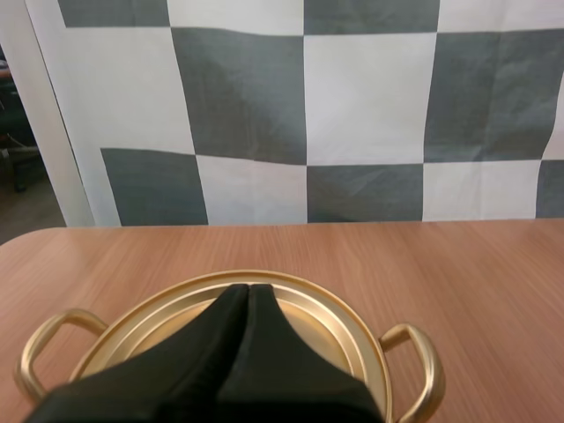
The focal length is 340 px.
- What's the distance from my viewpoint to the surface at 224,34? Answer in a sentence.
- From the lens, the surface at 224,34 is about 40.0 cm away.
- Find the distance between the lid at pixel 308,308 and the camera. Answer in a sentence.
- The picture puts the lid at pixel 308,308 at a depth of 23.2 cm.
- Distance from camera: which is greater, the surface at 48,137 or the surface at 33,173? Answer in a sentence.
- From the camera's viewpoint, the farther of the surface at 48,137 and the surface at 33,173 is the surface at 33,173.
